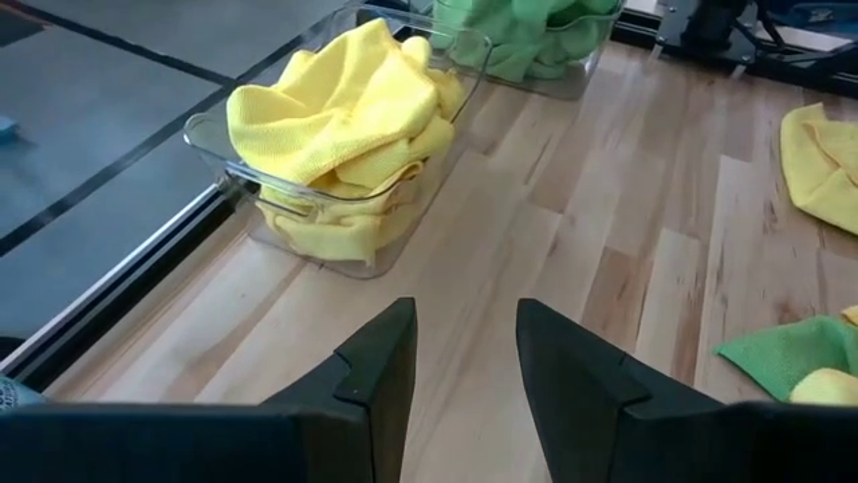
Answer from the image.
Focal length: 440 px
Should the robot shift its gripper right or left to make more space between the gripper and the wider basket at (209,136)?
right
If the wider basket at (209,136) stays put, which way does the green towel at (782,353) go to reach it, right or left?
left
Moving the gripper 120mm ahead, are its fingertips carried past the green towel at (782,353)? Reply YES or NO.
NO
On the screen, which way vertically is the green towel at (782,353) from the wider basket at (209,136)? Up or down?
down
